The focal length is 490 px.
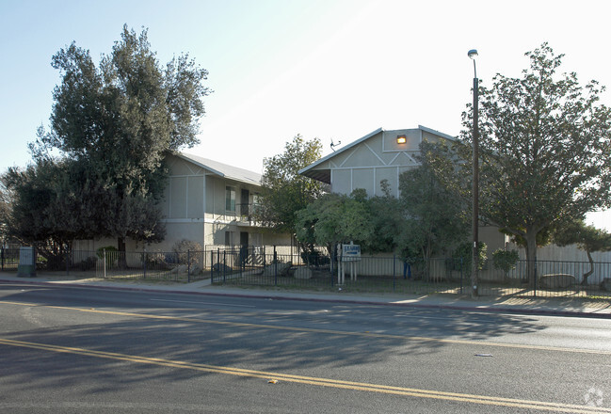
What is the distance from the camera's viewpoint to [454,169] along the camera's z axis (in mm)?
22875

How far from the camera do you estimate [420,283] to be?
75.0 feet

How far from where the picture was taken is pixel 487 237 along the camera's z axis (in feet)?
86.7

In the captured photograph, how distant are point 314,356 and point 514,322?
7510mm

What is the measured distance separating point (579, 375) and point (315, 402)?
4075mm

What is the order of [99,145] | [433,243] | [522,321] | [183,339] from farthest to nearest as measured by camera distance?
[99,145], [433,243], [522,321], [183,339]

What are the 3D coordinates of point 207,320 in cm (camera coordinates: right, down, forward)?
(-238, 276, 1183)

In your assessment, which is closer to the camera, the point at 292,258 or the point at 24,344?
the point at 24,344

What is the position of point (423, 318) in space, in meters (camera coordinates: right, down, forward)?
(3.27, 3.10, 13.48)

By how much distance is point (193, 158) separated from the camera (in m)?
34.8

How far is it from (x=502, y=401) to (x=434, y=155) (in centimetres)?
1850

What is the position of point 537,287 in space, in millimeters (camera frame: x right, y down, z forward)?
(9961, 3462, 20891)

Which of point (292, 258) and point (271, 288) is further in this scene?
point (292, 258)

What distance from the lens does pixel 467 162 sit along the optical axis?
22031 mm

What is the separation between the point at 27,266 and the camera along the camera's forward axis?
2630 centimetres

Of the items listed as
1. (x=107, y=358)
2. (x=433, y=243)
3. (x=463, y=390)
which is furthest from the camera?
(x=433, y=243)

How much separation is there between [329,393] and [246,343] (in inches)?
127

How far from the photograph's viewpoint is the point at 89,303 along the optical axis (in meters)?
15.2

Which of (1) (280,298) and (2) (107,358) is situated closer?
(2) (107,358)

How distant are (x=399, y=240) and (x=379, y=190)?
556cm

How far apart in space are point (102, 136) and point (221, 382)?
26258mm

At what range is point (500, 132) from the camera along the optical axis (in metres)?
20.6

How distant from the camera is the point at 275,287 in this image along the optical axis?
22062 millimetres
